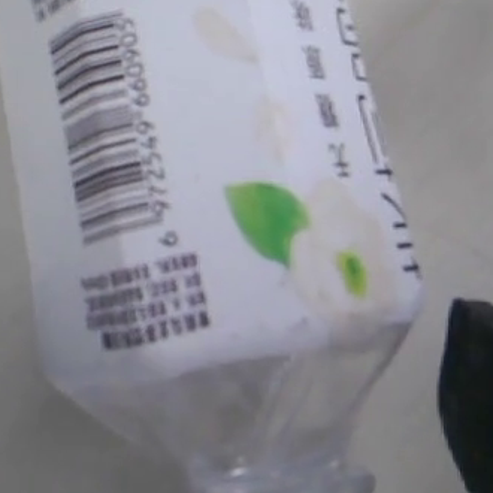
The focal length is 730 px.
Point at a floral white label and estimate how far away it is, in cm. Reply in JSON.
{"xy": [202, 127], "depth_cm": 10.2}
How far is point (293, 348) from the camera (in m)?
0.099
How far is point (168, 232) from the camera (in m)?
0.100
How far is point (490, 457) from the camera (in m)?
0.103
